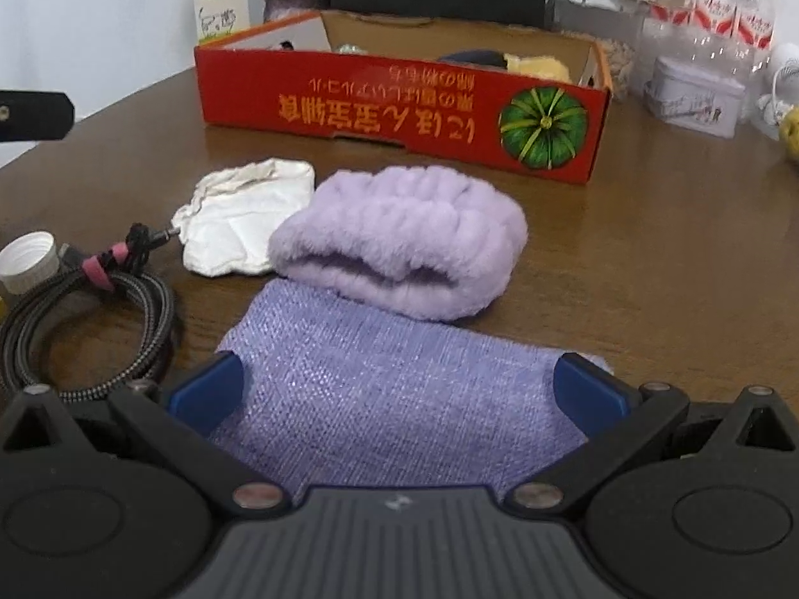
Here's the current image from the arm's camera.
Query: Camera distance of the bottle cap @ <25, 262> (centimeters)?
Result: 19.4
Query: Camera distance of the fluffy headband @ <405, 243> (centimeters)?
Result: 16.7
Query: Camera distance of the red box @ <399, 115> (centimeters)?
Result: 32.3
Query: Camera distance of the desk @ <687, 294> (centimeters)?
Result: 21.4
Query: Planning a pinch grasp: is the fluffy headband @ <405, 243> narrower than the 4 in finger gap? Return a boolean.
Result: true
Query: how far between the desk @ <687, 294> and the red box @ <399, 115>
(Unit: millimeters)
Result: 218
